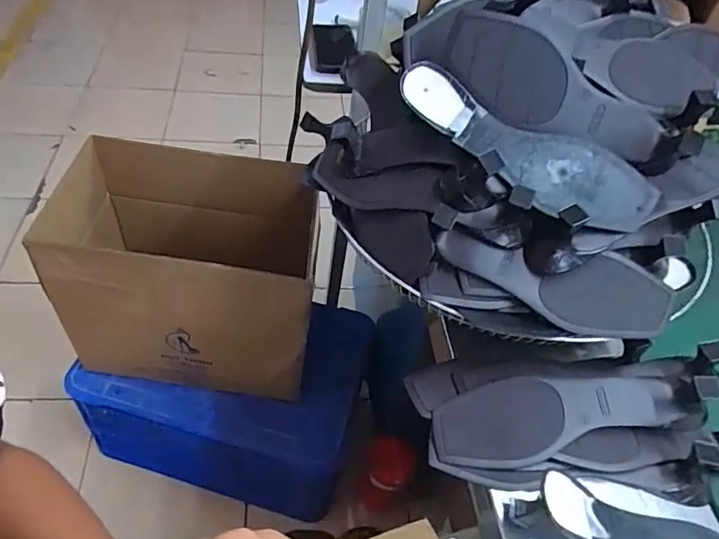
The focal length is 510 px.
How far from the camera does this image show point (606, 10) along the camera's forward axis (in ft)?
1.855

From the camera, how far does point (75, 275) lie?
75.8cm

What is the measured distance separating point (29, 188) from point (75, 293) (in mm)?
1243

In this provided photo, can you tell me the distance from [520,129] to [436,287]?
0.542 ft

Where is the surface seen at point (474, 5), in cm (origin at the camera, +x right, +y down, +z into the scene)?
(10.7, -25.1, 51.3)

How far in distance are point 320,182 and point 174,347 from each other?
1.686ft

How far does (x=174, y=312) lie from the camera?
831 millimetres

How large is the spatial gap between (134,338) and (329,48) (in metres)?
0.675

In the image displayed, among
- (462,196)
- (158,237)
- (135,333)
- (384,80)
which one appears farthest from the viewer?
(158,237)

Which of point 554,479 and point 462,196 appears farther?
point 462,196

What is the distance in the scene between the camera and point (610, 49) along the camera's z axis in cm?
54.6

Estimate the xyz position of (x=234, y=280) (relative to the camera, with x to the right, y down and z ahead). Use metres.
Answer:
(-0.194, 0.017, 0.764)

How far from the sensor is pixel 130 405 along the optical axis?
953 millimetres

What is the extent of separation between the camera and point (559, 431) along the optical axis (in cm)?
47.2

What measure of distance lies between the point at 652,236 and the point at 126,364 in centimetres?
88.9

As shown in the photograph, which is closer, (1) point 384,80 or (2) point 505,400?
(2) point 505,400

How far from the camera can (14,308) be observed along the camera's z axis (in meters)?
1.462

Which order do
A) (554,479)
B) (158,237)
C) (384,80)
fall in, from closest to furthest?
(554,479)
(384,80)
(158,237)

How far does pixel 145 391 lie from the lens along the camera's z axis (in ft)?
3.161

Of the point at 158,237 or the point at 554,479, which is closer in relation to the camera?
the point at 554,479

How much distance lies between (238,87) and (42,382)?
153.6 cm

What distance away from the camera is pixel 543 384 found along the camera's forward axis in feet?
1.629

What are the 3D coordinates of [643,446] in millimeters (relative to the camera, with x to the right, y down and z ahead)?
(254, 161, 479)
